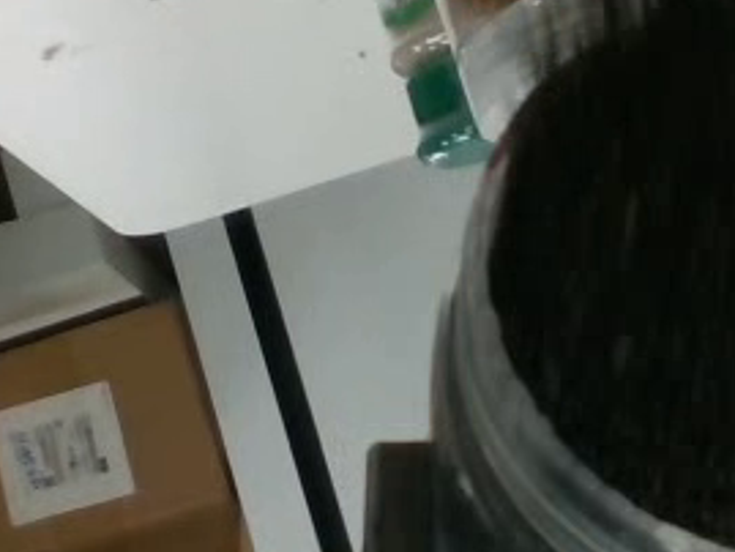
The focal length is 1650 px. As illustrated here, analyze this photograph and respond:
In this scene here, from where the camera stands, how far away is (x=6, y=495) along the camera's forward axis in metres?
1.337

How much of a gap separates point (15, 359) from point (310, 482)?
19.41 inches

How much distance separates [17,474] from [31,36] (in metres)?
0.843

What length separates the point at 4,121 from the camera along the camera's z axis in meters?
0.621

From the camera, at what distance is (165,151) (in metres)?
0.717

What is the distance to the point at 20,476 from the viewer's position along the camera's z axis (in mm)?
1342

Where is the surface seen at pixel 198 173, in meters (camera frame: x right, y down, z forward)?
(-0.078, -0.047, 0.764)

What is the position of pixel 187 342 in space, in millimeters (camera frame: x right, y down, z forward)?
(-147, 55, 1349)

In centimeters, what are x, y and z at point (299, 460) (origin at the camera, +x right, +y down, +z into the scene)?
(-4.0, 10.7, 95.4)

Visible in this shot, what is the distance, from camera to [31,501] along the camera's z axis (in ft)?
4.370

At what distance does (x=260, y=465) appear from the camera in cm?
116.7

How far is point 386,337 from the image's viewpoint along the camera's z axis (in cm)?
118.3

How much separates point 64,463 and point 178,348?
0.130 meters

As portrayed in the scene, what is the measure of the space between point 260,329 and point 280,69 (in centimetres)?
33.3

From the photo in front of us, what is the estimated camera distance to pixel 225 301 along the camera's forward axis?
119.2 cm

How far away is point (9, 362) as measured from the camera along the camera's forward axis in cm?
137.0
